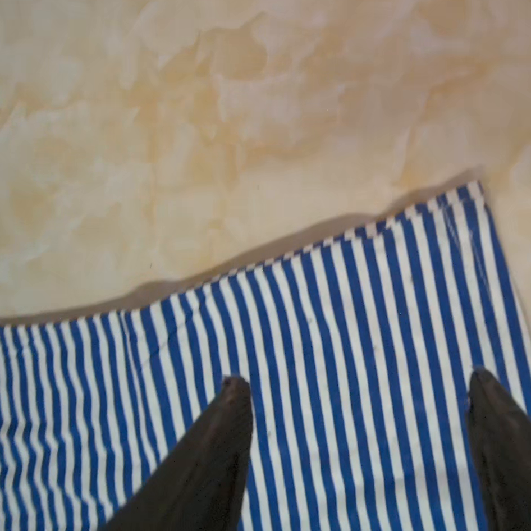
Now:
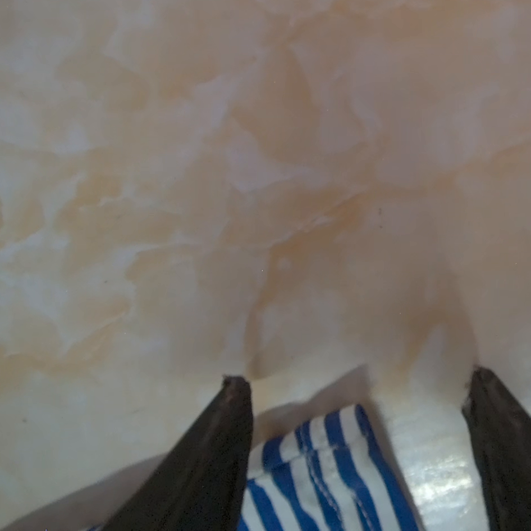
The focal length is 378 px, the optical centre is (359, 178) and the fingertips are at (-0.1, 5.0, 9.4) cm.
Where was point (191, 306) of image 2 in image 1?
[375, 121]
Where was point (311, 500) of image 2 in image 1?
[443, 235]
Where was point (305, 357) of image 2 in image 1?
[443, 157]
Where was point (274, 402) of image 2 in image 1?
[419, 185]
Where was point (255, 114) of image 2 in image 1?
[430, 9]
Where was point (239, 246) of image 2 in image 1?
[410, 86]
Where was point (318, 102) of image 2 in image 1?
[469, 4]
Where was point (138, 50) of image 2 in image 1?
out of view
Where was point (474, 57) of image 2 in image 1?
out of view
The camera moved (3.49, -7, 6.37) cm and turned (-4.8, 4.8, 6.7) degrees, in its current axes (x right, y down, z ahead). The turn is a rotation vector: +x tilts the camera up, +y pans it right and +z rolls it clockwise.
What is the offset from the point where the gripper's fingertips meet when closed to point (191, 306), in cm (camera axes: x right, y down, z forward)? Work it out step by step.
Match in image 1: (375, 121)
Lens distortion: small
Corrected for the turn = (375, 121) rotated by (4.8, -4.8, -6.7) degrees = (335, 88)
Parallax in y = 88 - 306 = -218 px
Pixels from centre = 88 - 178 = -90 px
Depth = (focal length * move down - pixels from centre * move ahead) / parallax = (378 * (-7) - (-90) * 6.37) / (-218) = (-2646 - (-573.3)) / (-218) = -2072.7 / (-218) = 9.5 cm
Right of the camera: about -4.2 cm
Down from the camera: about 3.0 cm
From the fingertips = (right, down, depth) - fingertips = (-4.2, 3.0, 9.5) - (-0.1, 5.0, 9.4) = (-4.1, -2.0, 0.1) cm
Is that point where the fingertips would close? maybe
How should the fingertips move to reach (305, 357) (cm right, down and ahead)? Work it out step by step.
Match in image 1: (443, 157)
Lens distortion: small
Corrected for the turn = (443, 157) rotated by (4.8, -4.8, -6.7) degrees = (406, 118)
Parallax in y = 118 - 357 = -239 px
Pixels from centre = 118 - 178 = -60 px
Depth = (focal length * move down - pixels from centre * move ahead) / parallax = (378 * (-7) - (-60) * 6.37) / (-239) = (-2646 - (-382.2)) / (-239) = -2263.8 / (-239) = 9.5 cm
Right of the camera: about -1.4 cm
Down from the camera: about 4.2 cm
From the fingertips = (right, down, depth) - fingertips = (-1.4, 4.2, 9.5) - (-0.1, 5.0, 9.4) = (-1.3, -0.8, 0.1) cm
Is that point where the fingertips would close? yes
